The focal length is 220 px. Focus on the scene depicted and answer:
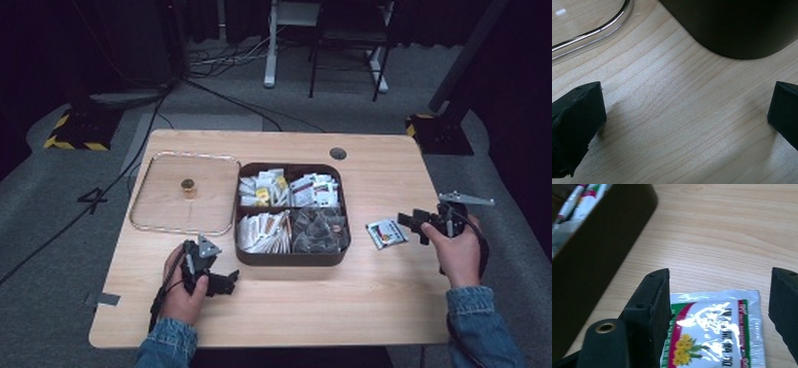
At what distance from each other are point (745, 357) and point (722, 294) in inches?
2.10

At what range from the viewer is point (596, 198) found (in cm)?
22.8

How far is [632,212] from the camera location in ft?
0.777

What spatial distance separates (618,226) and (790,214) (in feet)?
0.555

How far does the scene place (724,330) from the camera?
160 millimetres

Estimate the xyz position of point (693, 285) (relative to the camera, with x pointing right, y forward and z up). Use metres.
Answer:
(0.017, 0.200, -0.008)

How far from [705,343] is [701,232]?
0.117 meters

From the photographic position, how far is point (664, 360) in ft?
0.539

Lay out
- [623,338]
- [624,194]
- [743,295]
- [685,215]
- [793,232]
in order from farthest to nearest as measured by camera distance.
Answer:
[685,215] → [624,194] → [793,232] → [743,295] → [623,338]

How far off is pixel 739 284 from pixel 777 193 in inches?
4.62

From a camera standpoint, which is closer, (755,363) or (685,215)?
(755,363)

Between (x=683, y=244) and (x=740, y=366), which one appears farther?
(x=683, y=244)

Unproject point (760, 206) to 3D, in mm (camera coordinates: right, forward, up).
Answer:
(90, 224, 74)

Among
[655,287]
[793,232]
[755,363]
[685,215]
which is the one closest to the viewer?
[655,287]

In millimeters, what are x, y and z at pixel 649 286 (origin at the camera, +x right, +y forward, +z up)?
(-10, 89, -4)

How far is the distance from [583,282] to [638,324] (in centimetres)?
14.6

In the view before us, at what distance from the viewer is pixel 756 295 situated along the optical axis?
0.171m

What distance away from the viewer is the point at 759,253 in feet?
0.641

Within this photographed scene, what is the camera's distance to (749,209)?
22.6cm

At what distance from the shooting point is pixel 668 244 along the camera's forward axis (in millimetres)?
235

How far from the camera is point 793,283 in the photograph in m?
0.079

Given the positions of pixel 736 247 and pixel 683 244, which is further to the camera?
pixel 683 244

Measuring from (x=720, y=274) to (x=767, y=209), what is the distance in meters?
0.090
